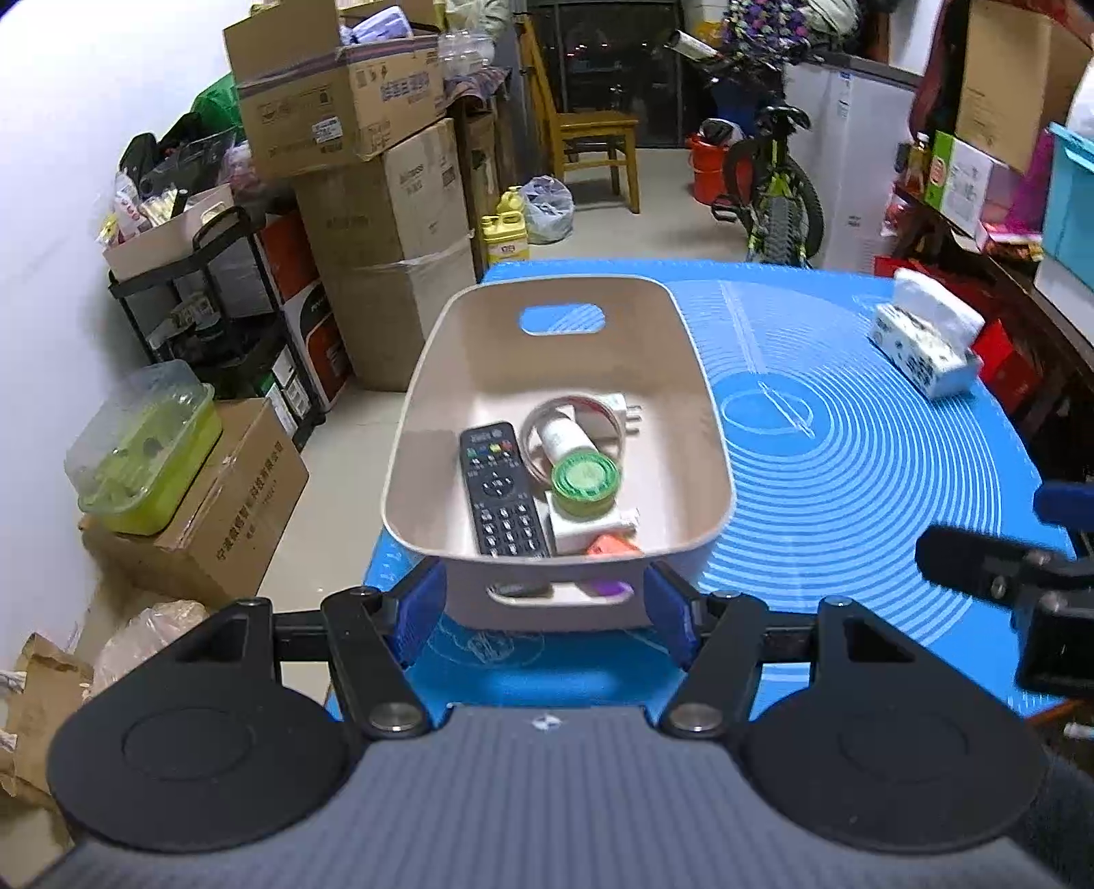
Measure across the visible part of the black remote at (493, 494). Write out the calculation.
Real size: about 5.1 cm
Opposite edges: (469, 500), (531, 487)
Size in the image = sqrt((531 - 469)^2 + (500 - 487)^2) = 63 px
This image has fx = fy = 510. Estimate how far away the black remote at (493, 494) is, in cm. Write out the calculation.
Depth = focal length * real size / size in the image = 510 * 5.1 / 63 = 41.3 cm
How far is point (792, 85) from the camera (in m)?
1.411
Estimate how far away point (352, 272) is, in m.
1.060
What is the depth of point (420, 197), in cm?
103.0
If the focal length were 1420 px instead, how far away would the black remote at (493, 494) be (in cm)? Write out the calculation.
Depth = focal length * real size / size in the image = 1420 * 5.1 / 63 = 115.0 cm
